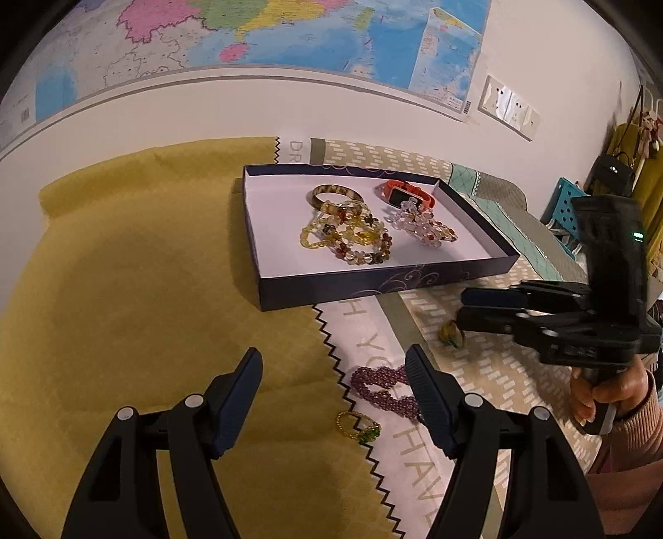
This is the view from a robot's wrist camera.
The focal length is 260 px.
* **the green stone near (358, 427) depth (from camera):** 5.0 inches
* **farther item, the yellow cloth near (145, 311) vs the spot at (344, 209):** the spot at (344, 209)
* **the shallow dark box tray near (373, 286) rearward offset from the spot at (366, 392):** 1.8 inches
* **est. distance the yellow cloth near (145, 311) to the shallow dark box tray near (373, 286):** 6.8 inches
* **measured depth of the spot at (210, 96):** 9.7 inches
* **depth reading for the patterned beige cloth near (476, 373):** 6.5 inches
